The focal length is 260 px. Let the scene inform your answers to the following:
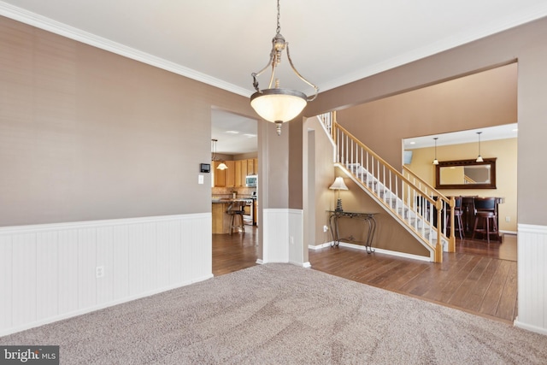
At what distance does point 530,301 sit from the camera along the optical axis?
2.22m

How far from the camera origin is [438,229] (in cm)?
445

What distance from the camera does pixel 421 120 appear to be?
5.91 meters

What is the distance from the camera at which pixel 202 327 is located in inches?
88.3

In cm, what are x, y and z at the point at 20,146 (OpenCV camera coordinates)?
(-214, -30, 224)

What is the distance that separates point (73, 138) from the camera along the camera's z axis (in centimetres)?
251

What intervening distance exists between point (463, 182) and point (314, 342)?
26.3 ft

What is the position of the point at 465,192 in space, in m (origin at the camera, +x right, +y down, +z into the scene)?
(5.69, 0.30, 7.84)

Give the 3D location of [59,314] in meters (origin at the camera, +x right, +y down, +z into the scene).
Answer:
(-1.92, 1.19, 2.38)

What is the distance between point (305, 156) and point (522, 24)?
2.69m

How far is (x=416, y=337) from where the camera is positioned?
2100mm

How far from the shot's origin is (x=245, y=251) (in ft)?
16.4

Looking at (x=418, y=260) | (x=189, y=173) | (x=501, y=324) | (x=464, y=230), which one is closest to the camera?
(x=501, y=324)

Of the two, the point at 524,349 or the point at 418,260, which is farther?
the point at 418,260

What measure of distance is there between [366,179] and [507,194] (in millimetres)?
4619

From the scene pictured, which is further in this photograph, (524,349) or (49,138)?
(49,138)

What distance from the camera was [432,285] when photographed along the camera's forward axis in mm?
3285

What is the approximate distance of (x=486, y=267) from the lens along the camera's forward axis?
4.00 m

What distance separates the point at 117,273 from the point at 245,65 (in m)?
2.71

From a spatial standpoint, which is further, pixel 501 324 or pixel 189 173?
pixel 189 173

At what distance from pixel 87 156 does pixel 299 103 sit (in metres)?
2.12

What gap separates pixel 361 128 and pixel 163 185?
5.41 m

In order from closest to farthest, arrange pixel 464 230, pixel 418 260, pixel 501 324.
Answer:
pixel 501 324
pixel 418 260
pixel 464 230
